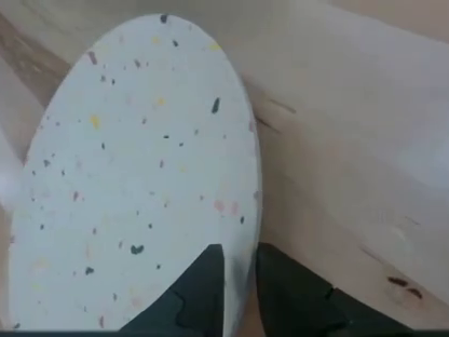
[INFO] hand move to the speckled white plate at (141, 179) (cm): 4.1 left / 0.4 up / 6.4 forward
